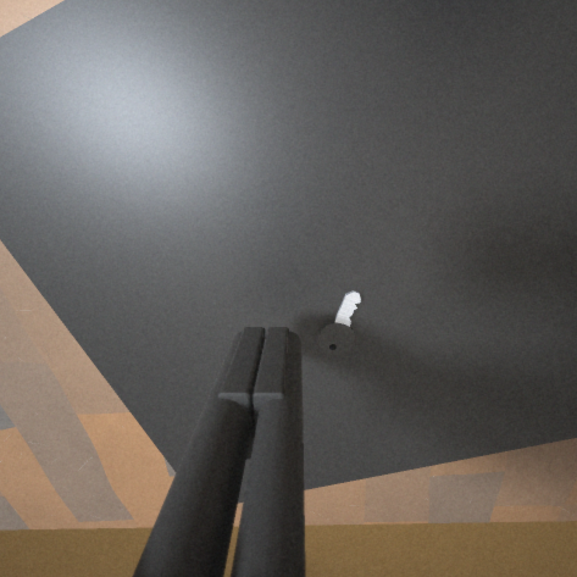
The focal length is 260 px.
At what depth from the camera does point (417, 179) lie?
0.111 m

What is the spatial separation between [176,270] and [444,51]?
0.145m

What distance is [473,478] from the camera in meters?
0.185

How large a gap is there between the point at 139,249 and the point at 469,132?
156 millimetres

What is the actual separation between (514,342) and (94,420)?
0.849 feet

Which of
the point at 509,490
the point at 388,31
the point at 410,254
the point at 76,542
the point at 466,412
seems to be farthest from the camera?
the point at 76,542

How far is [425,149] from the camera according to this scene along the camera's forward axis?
0.348 feet

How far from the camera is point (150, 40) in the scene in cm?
9.7

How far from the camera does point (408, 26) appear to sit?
91mm

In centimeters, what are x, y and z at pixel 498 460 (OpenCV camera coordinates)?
(13.8, 11.2, 17.7)

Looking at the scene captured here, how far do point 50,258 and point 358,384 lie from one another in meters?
0.178

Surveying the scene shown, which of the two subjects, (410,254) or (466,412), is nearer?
(410,254)

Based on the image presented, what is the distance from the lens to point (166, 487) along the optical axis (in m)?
0.206

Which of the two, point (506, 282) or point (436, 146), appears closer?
point (436, 146)

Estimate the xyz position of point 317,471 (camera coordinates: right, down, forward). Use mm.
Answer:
(20, 126, 190)

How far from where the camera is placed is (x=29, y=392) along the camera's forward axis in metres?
0.175

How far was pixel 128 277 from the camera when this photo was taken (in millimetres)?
138
